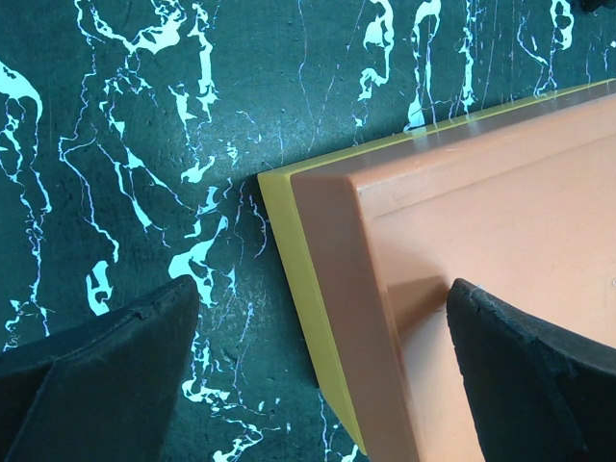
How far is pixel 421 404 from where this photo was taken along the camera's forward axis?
5.88 inches

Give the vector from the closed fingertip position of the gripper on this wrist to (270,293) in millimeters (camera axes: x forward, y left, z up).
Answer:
(130, 29, -22)

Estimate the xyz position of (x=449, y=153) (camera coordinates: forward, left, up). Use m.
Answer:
(0.135, -0.047, 0.026)

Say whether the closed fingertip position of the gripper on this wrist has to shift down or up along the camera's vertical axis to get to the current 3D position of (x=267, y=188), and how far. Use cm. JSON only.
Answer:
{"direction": "up", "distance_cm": 4.4}

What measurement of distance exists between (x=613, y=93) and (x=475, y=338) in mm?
124

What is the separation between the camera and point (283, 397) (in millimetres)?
292

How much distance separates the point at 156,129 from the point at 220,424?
195mm

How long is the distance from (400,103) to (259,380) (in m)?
0.22

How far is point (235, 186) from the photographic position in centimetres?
26.3

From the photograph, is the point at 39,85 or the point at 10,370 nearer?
the point at 10,370

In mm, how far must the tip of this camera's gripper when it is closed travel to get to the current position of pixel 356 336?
31

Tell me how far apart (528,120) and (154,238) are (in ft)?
0.68

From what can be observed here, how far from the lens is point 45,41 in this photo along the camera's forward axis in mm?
222

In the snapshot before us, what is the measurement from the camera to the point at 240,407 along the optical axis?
283 mm

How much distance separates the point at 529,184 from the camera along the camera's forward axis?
5.89 inches

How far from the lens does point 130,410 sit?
9.8cm

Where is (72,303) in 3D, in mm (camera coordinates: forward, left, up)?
(243, 135, -42)

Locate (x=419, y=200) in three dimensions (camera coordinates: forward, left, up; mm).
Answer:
(133, -36, 10)

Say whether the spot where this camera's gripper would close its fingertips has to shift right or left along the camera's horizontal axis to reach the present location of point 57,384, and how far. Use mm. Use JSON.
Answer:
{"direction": "left", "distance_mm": 47}

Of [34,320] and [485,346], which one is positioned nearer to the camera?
[485,346]

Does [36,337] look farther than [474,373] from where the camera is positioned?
Yes

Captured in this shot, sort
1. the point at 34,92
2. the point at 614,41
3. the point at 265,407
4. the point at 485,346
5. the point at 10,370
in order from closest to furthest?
the point at 10,370 < the point at 485,346 < the point at 34,92 < the point at 265,407 < the point at 614,41

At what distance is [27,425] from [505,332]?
0.10 m

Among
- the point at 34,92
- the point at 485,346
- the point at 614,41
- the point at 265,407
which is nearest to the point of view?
the point at 485,346

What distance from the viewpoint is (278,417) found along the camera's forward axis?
29.3 centimetres

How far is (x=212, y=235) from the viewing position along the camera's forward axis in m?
0.26

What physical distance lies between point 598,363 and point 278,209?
0.18 meters
